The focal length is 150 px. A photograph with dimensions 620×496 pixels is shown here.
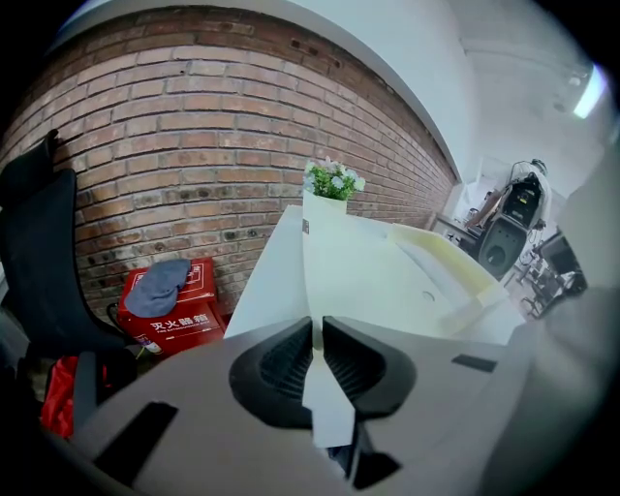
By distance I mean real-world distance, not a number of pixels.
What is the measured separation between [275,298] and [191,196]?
0.478m

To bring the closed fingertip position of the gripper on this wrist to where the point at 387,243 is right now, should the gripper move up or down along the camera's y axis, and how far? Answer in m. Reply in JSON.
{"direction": "up", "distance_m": 0.065}

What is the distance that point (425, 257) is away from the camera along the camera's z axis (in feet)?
1.225

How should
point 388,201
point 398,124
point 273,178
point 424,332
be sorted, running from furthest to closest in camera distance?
1. point 388,201
2. point 398,124
3. point 273,178
4. point 424,332

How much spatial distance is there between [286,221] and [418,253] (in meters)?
0.405

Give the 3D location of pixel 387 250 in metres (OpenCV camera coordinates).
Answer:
(0.196, 0.008, 0.358)

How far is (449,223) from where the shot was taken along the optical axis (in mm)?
1373

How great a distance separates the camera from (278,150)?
47.4 cm

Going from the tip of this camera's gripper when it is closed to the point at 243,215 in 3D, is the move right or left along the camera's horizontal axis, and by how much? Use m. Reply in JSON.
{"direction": "left", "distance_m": 0.280}

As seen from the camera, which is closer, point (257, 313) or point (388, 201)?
point (257, 313)

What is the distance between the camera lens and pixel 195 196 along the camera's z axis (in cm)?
40.2

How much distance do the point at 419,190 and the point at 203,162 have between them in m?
1.726

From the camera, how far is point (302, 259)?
0.902ft

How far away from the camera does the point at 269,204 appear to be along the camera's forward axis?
57.1 cm

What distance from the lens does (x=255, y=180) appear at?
1.609ft

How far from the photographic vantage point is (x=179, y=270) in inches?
16.20

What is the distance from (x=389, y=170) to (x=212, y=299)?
1178 mm

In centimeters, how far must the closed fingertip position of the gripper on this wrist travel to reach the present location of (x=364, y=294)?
12.3

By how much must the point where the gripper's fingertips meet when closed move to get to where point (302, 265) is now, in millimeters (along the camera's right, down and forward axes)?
(-26, -21, 147)

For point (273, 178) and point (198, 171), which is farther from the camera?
point (273, 178)

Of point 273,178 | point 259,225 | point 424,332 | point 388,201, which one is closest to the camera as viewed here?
point 424,332

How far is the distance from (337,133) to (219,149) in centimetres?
48.3

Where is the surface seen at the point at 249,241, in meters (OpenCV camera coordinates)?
(-0.276, -0.025, 0.606)

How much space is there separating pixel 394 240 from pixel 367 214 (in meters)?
0.581

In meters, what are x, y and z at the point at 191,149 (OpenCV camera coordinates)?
(-0.376, -0.303, 0.323)

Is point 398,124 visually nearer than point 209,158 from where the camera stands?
No

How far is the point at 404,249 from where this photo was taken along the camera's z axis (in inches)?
15.23
